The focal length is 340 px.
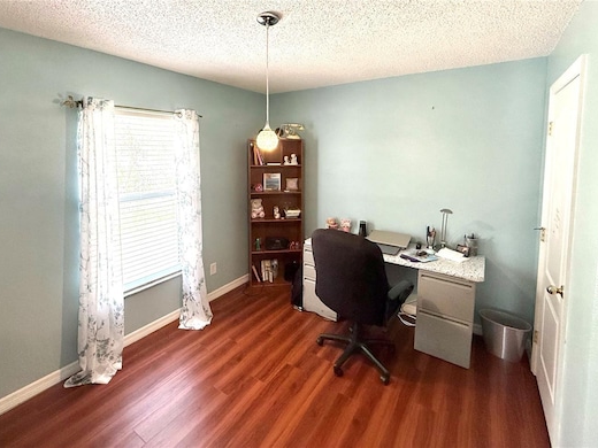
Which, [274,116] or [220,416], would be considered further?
[274,116]

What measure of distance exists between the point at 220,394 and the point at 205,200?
1.82 meters

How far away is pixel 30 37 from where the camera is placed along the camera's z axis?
1.90m

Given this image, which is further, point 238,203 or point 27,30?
point 238,203

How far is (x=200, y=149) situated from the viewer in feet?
10.4

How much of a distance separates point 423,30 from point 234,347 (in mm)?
2581

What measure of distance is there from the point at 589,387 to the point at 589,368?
0.25 feet

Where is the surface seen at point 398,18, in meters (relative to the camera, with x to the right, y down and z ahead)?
(0.54, -1.12, 1.87)

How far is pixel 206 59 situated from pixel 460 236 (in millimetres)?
2571

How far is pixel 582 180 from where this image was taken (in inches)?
60.8

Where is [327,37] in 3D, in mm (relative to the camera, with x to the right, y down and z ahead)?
(171, -1175, 2124)

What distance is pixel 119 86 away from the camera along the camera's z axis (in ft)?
7.90

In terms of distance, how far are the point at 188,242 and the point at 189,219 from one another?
0.21 metres

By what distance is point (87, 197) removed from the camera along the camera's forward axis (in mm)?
2143

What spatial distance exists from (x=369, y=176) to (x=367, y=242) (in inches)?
57.8

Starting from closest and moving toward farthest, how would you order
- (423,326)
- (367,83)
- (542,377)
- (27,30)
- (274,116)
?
(27,30) → (542,377) → (423,326) → (367,83) → (274,116)

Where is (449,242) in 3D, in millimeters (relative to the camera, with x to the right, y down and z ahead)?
(1333, 171, 3089)

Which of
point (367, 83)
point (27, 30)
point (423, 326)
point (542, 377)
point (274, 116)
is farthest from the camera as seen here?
point (274, 116)

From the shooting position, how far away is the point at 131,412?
1.97 m

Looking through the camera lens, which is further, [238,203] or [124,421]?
[238,203]

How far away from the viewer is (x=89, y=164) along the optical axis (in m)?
2.14

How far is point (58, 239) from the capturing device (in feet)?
6.96

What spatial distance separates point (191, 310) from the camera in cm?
301
